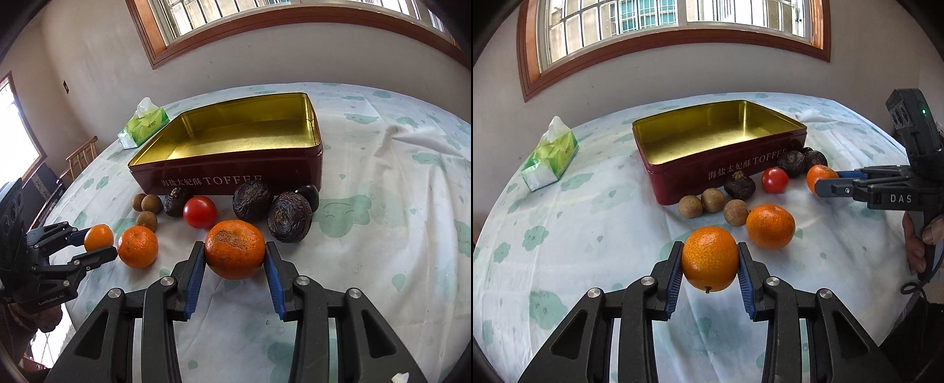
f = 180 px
Between point <178, 96> and the rough-topped mandarin near <235, 248>, the one that lies farther from the camera is point <178, 96>.
Point <260, 67> sits deeper in the scene than point <381, 197>, by 423 mm.
Measured point to point, the rough-topped mandarin near <235, 248> and point <147, 176> are 164 mm apart.
